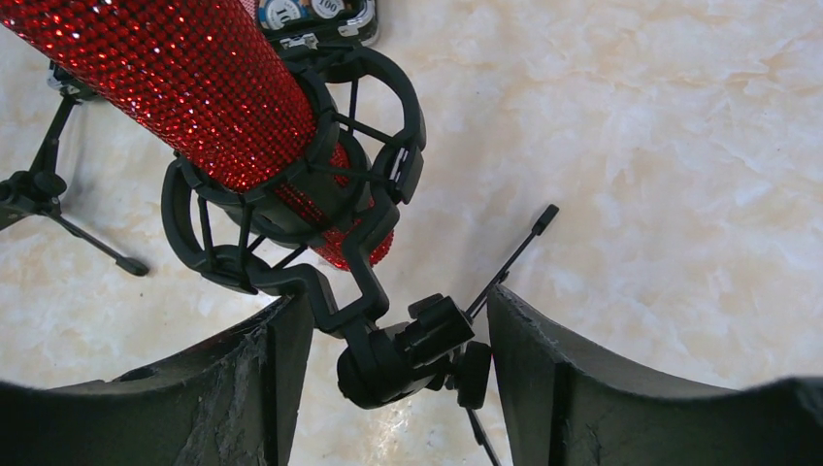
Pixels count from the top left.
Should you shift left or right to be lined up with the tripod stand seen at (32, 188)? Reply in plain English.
Should be left.
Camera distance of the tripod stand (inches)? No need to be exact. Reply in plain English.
Roughly 14 inches.
